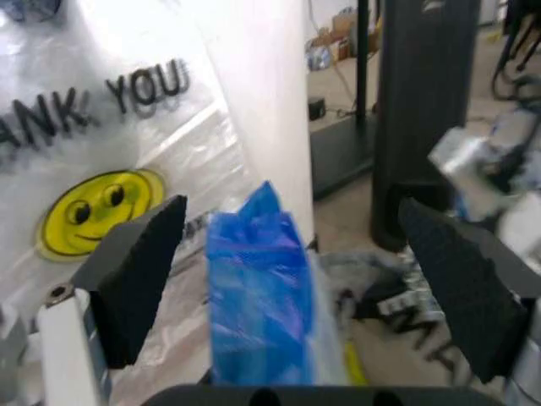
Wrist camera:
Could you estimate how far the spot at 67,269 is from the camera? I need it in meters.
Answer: About 0.281 m.
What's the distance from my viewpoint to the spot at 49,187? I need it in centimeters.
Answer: About 26.6 cm.
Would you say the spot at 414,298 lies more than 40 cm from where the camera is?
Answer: Nope.
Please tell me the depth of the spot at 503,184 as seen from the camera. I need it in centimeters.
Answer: About 17.6 cm.
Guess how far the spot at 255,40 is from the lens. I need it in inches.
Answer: About 20.0 in.
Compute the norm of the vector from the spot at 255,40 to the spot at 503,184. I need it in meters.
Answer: About 0.436 m.
